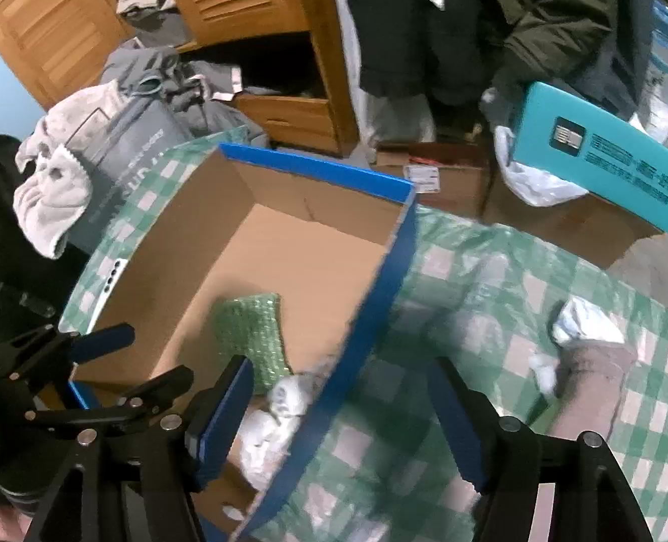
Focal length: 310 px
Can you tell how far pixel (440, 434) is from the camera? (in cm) 22.2 cm
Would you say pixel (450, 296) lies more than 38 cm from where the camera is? No
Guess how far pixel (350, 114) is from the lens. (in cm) 76.5 cm
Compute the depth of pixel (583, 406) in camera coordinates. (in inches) 6.2 in
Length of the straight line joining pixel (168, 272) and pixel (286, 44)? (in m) 0.951 m
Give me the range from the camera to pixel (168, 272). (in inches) 12.0 in
